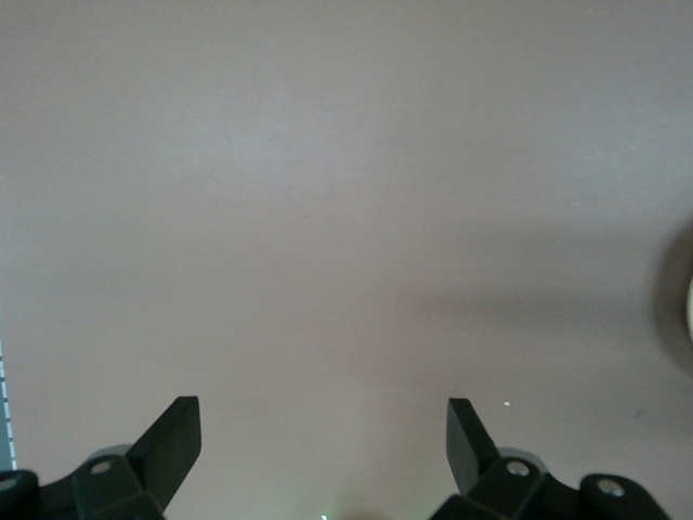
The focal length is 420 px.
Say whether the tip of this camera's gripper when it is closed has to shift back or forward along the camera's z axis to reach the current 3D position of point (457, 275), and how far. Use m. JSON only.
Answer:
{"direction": "forward", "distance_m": 0.436}

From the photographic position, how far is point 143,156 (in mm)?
623

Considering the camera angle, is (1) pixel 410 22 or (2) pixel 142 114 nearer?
(1) pixel 410 22

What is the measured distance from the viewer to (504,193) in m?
0.572

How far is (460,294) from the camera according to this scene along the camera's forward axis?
605 mm

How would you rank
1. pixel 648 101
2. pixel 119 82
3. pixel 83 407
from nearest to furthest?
pixel 648 101
pixel 119 82
pixel 83 407

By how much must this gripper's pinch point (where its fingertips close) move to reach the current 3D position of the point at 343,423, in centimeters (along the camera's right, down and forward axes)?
(0.0, 19.0, 50.2)

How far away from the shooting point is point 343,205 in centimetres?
60.0

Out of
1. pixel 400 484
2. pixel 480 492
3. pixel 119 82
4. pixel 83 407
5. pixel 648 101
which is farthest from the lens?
pixel 83 407

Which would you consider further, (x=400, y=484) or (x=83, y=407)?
(x=83, y=407)

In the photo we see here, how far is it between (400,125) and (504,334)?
333 mm

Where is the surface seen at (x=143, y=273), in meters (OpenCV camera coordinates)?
(-0.326, 0.014, 0.659)

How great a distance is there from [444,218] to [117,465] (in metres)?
0.531

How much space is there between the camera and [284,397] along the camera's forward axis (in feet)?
2.200

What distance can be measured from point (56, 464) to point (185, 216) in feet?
1.732

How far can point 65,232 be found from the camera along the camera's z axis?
0.662 meters

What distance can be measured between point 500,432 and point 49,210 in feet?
2.578

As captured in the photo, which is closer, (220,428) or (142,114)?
(142,114)

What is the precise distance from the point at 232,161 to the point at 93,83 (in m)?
0.237

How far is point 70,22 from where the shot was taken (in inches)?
23.55

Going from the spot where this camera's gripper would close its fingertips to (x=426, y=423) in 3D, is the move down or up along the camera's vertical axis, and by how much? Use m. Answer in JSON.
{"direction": "down", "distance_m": 0.184}

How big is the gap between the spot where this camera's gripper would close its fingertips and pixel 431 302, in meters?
0.467

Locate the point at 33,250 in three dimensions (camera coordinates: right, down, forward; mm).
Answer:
(-514, -23, 675)

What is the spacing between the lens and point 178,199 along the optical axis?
630mm

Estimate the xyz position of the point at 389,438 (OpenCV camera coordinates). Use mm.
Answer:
(62, 275, 662)

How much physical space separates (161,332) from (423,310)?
41.8 cm

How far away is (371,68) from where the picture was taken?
0.562 meters
